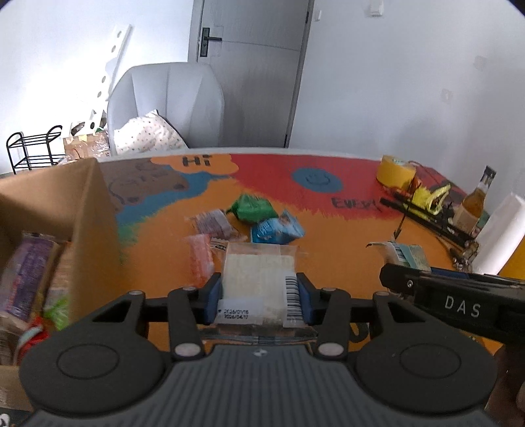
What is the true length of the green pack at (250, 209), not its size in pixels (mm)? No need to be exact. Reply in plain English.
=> At full length, the green pack at (250, 209) measures close to 58 mm.
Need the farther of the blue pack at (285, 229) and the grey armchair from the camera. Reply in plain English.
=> Between the blue pack at (285, 229) and the grey armchair, the more distant from the lens is the grey armchair.
